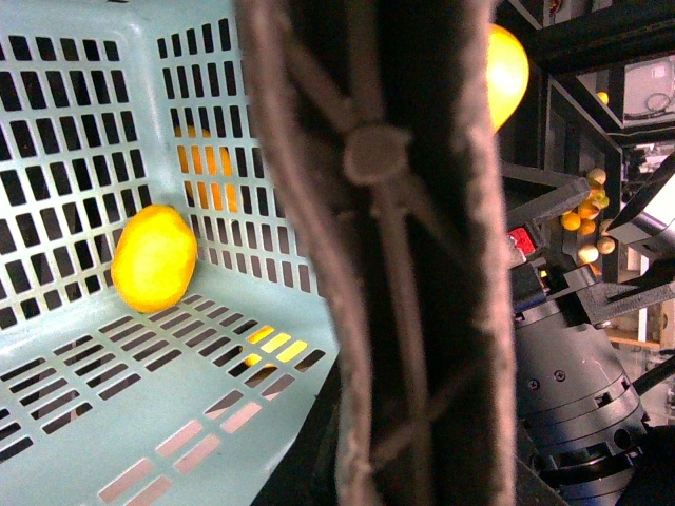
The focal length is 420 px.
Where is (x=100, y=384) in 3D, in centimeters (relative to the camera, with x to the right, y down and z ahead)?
(-14.3, 7.6, 25.2)

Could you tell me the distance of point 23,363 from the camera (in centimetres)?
26.8

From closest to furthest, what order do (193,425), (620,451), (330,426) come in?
(330,426), (620,451), (193,425)

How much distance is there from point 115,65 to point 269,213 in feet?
0.47

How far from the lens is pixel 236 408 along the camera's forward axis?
0.23 meters

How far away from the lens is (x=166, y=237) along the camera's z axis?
29.8 centimetres

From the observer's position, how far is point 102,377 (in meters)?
0.26

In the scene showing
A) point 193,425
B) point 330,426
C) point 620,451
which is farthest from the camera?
point 193,425

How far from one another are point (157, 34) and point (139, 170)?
0.09m

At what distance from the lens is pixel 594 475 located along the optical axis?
0.15 m

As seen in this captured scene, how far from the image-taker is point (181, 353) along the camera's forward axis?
0.28 meters

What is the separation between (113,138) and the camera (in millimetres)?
293

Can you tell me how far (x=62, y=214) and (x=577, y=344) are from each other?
0.996 feet

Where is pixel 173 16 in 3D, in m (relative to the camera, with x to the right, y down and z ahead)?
(-0.103, -0.153, 0.262)

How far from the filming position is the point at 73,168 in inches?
10.86

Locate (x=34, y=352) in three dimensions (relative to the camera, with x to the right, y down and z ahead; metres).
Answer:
(-0.200, 0.062, 0.276)

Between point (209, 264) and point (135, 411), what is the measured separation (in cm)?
13.4

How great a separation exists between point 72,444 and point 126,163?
184 millimetres

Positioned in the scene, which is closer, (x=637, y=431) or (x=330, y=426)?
(x=330, y=426)

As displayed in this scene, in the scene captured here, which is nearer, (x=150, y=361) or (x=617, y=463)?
(x=617, y=463)

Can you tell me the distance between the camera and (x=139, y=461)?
20.5 centimetres

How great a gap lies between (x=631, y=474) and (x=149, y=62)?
1.151 ft
